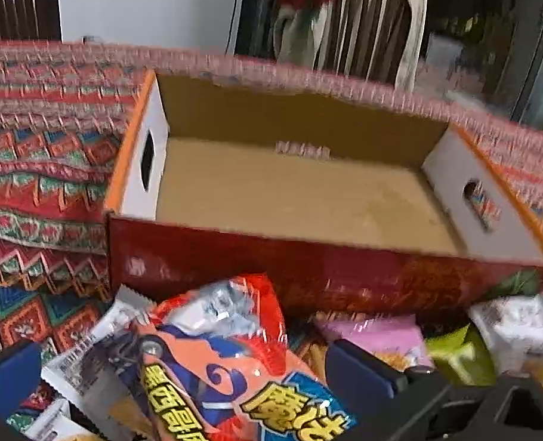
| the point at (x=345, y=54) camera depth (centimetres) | 162 |
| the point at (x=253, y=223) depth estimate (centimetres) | 36 |
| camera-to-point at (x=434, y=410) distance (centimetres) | 8 |
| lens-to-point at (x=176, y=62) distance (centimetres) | 61 |
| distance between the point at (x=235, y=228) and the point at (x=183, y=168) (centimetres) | 9 |
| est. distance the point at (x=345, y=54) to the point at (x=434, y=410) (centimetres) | 170 |
